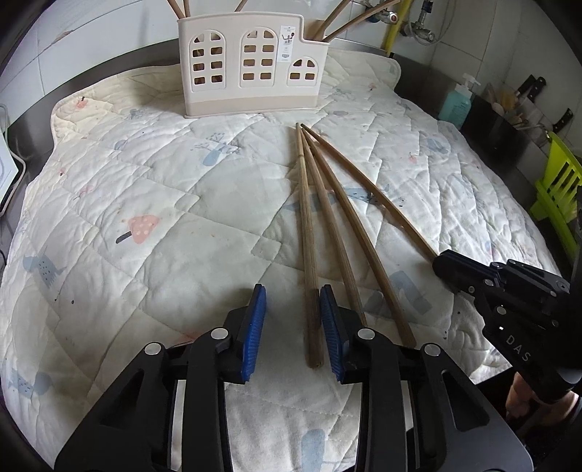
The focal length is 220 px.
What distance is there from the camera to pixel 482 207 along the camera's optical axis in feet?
0.686

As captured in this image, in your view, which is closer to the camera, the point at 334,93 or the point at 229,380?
the point at 229,380

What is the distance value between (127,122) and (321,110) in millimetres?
300

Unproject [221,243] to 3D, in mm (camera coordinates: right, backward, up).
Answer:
(-47, -142, -6)

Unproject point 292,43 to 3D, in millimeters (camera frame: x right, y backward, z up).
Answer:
(-1, -199, 234)

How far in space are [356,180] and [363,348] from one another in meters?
0.158

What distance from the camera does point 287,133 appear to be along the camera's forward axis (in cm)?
23.4

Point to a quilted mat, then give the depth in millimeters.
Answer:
(146, 182), 167 millimeters

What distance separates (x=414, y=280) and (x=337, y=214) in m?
0.077

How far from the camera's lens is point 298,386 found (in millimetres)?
96

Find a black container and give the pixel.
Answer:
(498, 127)

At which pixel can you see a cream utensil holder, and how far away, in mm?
(249, 65), 212 mm

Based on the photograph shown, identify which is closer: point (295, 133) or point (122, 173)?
point (122, 173)

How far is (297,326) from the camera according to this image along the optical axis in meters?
0.117

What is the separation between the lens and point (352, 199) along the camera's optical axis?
181 millimetres

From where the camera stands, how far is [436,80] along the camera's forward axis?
1.441 feet

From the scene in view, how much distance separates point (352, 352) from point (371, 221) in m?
0.118

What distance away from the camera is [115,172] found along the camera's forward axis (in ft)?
0.565

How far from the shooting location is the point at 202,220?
15.1cm

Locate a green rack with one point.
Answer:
(557,189)

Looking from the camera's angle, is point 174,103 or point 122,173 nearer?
point 122,173
